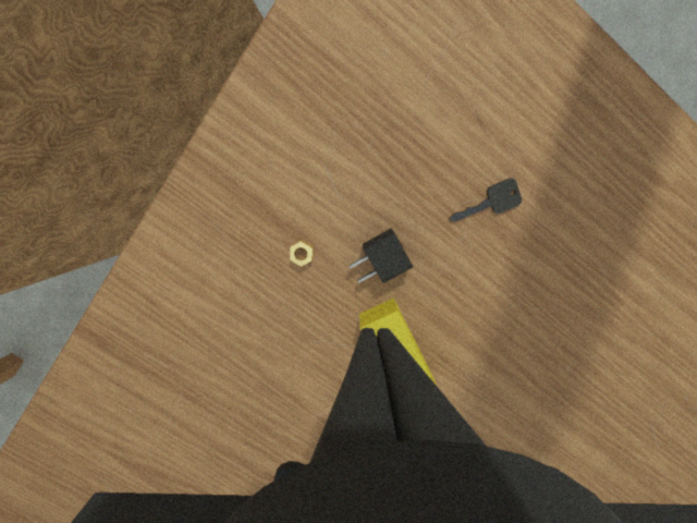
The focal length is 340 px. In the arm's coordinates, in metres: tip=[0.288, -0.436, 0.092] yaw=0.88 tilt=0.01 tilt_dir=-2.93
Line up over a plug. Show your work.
Plug: pixel (384, 256)
Spot straight below the gripper: (364, 255)
Offset right in the image ≈ 0.013 m
Offset up in the image ≈ 0.005 m
Image right, in the arm's axes = (cos(yaw), sin(yaw)) = (cos(0.88), sin(0.88)) = (0.637, 0.771)
Image up, in the arm's axes = (-sin(yaw), cos(yaw)) = (-0.771, 0.637)
Move = offset right × image right + offset up × image up = 0.013 × (0.637, 0.771) + 0.005 × (-0.771, 0.637) = (0.004, 0.013) m
New position = tip + move = (0.288, -0.436) + (0.004, 0.013) = (0.292, -0.423) m
Distance to move = √(0.004² + 0.013²) = 0.014 m
Already lined up (within 0.02 m)? 0.014 < 0.02, so yes
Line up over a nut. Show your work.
Nut: pixel (296, 257)
Spot straight below the gripper: (364, 255)
Offset right in the image ≈ -0.051 m
Offset up in the image ≈ -0.002 m
Image right, in the arm's axes = (cos(yaw), sin(yaw)) = (cos(0.88), sin(0.88)) = (0.637, 0.771)
Image up, in the arm's axes = (-sin(yaw), cos(yaw)) = (-0.771, 0.637)
Move = offset right × image right + offset up × image up = -0.051 × (0.637, 0.771) + (-0.002) × (-0.771, 0.637) = (-0.031, -0.041) m
New position = tip + move = (0.288, -0.436) + (-0.031, -0.041) = (0.257, -0.477) m
Distance to move = √((-0.031)² + (-0.041)²) = 0.051 m
Already lined up (within 0.02 m)? 0.051 ≥ 0.02, so no
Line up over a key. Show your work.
Key: pixel (494, 199)
Spot straight below the gripper: (364, 255)
Offset right in the image ≈ 0.092 m
Offset up in the image ≈ 0.045 m
Image right, in the arm's axes = (cos(yaw), sin(yaw)) = (cos(0.88), sin(0.88)) = (0.637, 0.771)
Image up, in the arm's axes = (-sin(yaw), cos(yaw)) = (-0.771, 0.637)
Move = offset right × image right + offset up × image up = 0.092 × (0.637, 0.771) + 0.045 × (-0.771, 0.637) = (0.024, 0.100) m
New position = tip + move = (0.288, -0.436) + (0.024, 0.100) = (0.312, -0.336) m
Distance to move = √(0.024² + 0.100²) = 0.103 m
Already lined up (within 0.02 m)? 0.103 ≥ 0.02, so no
